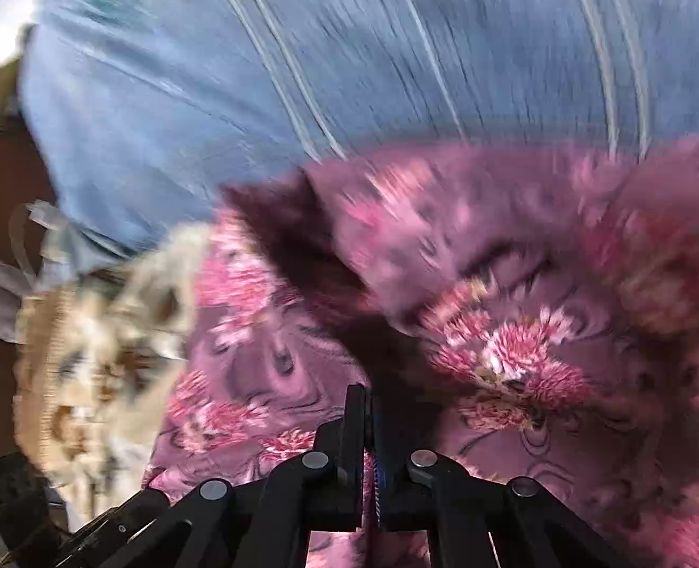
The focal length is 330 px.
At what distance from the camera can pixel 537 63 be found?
94 millimetres

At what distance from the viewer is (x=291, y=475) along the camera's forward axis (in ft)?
0.208

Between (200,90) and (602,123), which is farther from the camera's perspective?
(200,90)

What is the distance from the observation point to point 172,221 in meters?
0.310

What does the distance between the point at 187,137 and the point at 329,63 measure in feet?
0.450

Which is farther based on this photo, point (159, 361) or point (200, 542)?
point (159, 361)

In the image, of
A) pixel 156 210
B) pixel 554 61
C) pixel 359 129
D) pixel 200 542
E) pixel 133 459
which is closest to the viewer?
pixel 200 542

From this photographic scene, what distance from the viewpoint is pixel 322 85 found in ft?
0.487

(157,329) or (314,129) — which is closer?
(314,129)

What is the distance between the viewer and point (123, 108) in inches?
8.38

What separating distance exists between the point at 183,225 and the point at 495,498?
0.344m

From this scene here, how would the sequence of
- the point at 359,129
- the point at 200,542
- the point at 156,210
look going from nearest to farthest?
the point at 200,542
the point at 359,129
the point at 156,210

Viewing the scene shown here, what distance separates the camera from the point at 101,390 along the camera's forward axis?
0.308 m

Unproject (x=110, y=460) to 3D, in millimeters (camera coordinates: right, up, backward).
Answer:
(-290, -202, -271)

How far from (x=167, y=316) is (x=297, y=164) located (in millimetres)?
212

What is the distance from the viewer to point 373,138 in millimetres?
161

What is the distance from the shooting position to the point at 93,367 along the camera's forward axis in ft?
1.072

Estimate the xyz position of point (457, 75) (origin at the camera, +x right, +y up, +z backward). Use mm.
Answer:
(46, 92, -117)

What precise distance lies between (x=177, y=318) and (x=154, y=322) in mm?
44

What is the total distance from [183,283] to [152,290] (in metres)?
0.068

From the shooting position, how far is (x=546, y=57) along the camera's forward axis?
90mm

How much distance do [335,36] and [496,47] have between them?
7.4 centimetres

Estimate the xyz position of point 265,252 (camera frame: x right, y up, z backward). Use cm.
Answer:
(-4.3, 1.6, -16.4)
